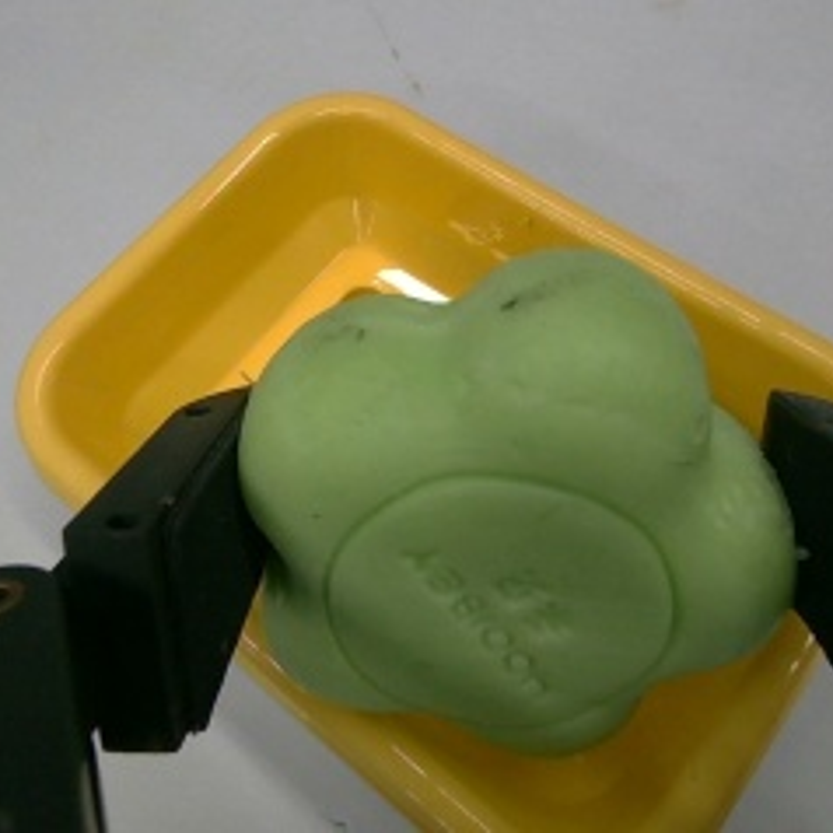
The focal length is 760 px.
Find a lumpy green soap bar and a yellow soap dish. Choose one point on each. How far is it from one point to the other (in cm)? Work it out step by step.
Lumpy green soap bar: pixel (516, 509), depth ≈ 7.1 cm
Yellow soap dish: pixel (351, 201), depth ≈ 15.9 cm
Gap in the image plane ≈ 5.9 cm
Depth gap = 15.9 - 7.1 = 8.8 cm
Total distance = √(gap in the image plane² + depth gap²) = √(5.9² + 8.8²) = 10.6 cm
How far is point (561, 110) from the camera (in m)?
0.19
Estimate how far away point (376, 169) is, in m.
0.15
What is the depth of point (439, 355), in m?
0.07
